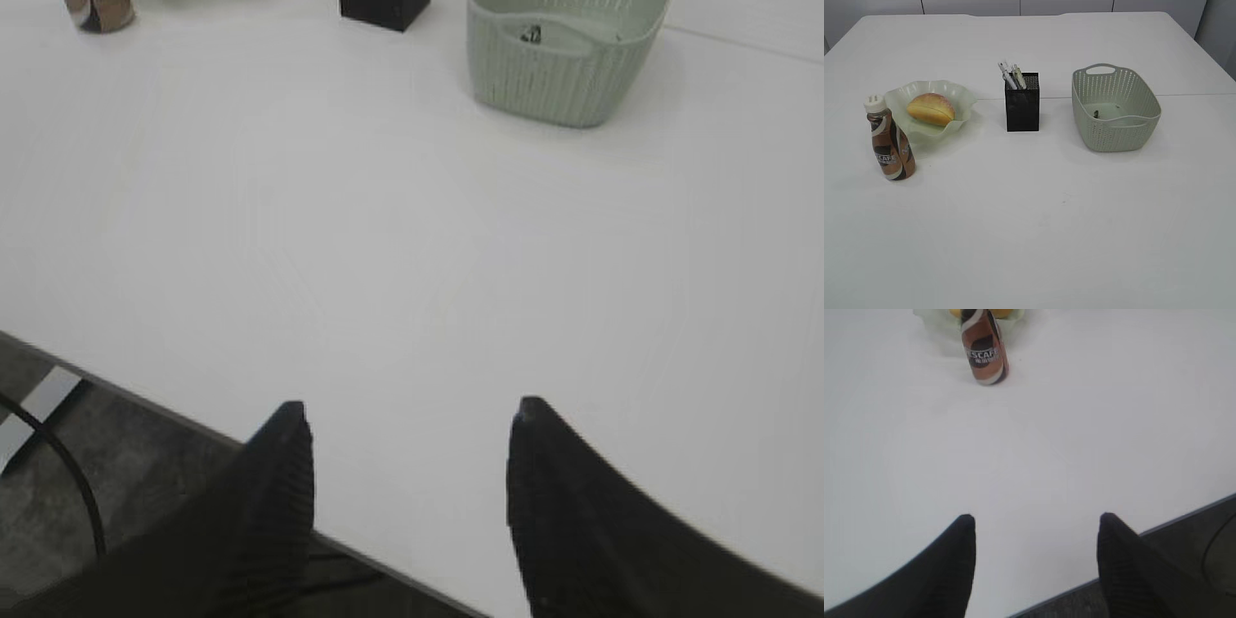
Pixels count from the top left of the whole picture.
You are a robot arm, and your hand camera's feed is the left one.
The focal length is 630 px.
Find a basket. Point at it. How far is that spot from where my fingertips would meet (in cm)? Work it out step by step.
Where the fingertips would meet: pixel (408, 416), depth: about 12.1 cm
Basket: pixel (566, 65), depth: about 48.5 cm
Ahead = object depth - fingertip depth = 48.5 - 12.1 = 36.4 cm
Right of the fingertips: about 11.8 cm
Down from the fingertips: about -19.3 cm
Total distance = sqrt(ahead^2 + right^2 + down^2) = sqrt(36.4^2 + 11.8^2 + (-19.3)^2) = 42.9 cm
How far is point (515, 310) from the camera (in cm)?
42.1
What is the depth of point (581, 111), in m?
0.521
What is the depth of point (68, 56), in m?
0.589
